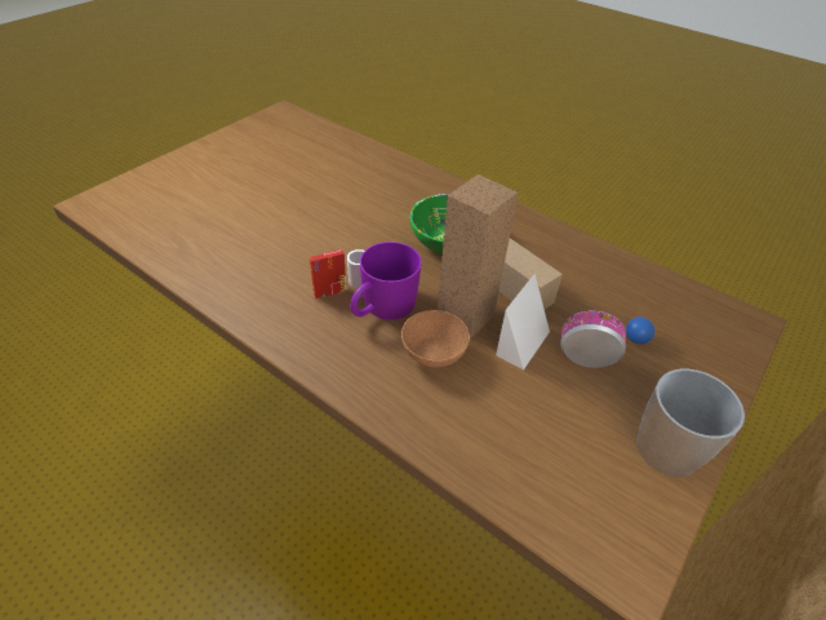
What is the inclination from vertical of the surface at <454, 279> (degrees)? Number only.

0

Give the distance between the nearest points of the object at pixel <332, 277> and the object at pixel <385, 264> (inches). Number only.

1.1

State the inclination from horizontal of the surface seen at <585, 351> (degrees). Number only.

90

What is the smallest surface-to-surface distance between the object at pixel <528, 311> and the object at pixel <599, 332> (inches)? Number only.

1.3

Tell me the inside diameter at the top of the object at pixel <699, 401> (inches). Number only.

3.5

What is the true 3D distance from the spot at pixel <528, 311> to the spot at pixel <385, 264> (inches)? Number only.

9.2

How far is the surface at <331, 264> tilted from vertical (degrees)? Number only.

1

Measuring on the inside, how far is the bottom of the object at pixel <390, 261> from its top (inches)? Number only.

3.2

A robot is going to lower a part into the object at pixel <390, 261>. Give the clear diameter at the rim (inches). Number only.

3.4

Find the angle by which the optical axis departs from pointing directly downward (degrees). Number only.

44

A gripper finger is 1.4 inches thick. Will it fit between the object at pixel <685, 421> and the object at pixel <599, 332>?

yes

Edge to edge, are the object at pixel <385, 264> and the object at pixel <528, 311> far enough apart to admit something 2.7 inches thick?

yes

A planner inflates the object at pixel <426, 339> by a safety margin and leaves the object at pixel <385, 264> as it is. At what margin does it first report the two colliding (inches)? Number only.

1.3

